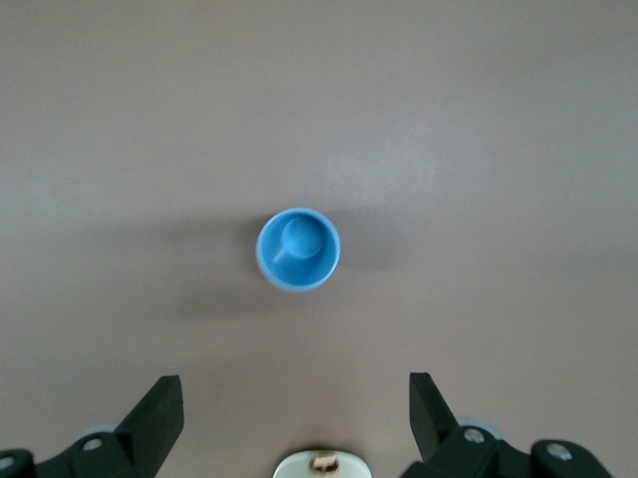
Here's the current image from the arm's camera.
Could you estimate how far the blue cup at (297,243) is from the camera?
Roughly 48.0 cm.
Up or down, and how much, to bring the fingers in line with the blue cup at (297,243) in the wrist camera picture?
Up by 1.9 cm.
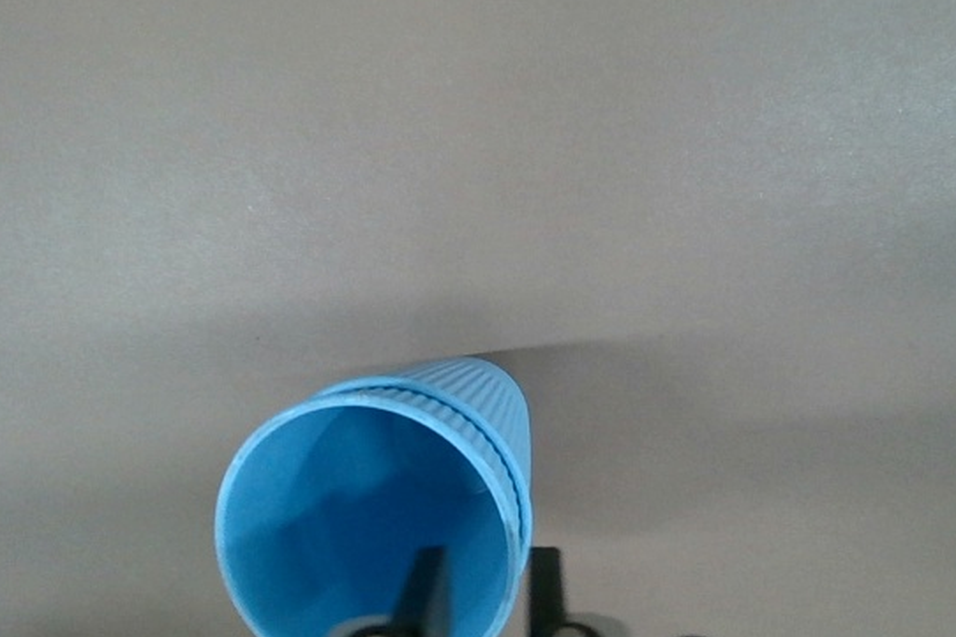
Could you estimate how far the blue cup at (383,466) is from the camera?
Roughly 26.4 cm.
